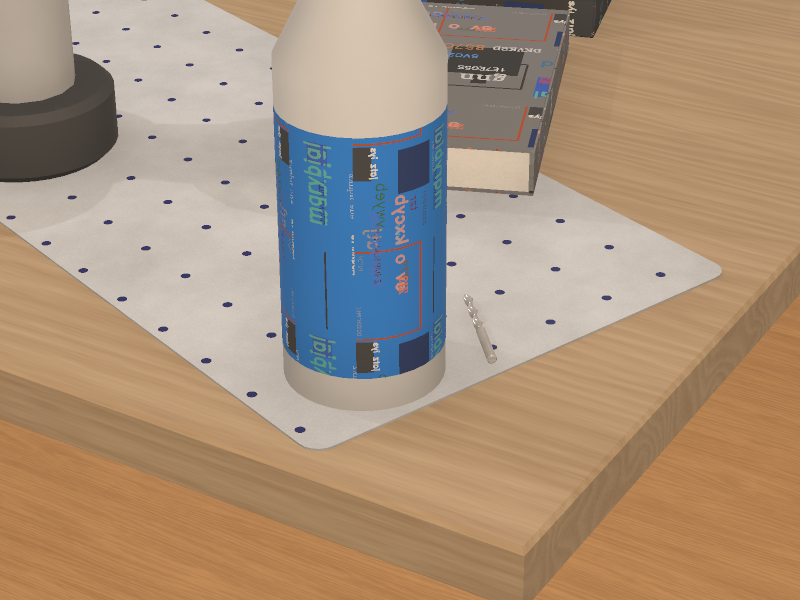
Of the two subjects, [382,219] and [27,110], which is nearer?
[382,219]

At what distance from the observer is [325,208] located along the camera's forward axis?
745 mm

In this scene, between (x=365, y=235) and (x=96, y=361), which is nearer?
(x=365, y=235)

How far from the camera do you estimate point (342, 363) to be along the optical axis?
0.777 m

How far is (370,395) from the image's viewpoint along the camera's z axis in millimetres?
784

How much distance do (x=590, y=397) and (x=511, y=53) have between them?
295 millimetres

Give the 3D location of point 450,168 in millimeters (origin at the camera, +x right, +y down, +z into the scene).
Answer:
(24, -63, 951)

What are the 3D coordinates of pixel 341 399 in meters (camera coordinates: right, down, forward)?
(-0.023, 0.039, 0.786)

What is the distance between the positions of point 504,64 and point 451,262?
17.3 cm

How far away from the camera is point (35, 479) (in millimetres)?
2210

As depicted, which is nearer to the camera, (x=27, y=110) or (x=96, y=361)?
(x=96, y=361)

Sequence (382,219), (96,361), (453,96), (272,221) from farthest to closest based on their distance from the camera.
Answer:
(453,96), (272,221), (96,361), (382,219)

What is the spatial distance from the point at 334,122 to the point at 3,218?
0.262m

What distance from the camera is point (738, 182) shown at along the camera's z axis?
0.962 m

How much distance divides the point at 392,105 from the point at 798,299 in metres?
1.896

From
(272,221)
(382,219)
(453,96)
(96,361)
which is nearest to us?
(382,219)

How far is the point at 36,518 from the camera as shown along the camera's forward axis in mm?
2147

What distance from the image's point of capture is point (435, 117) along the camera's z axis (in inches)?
29.18

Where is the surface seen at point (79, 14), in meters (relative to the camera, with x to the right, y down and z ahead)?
(-0.185, -0.165, 1.151)

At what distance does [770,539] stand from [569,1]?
3.680ft

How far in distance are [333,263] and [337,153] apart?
0.047 m

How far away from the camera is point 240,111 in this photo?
3.392 feet

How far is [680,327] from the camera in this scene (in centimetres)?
84.4
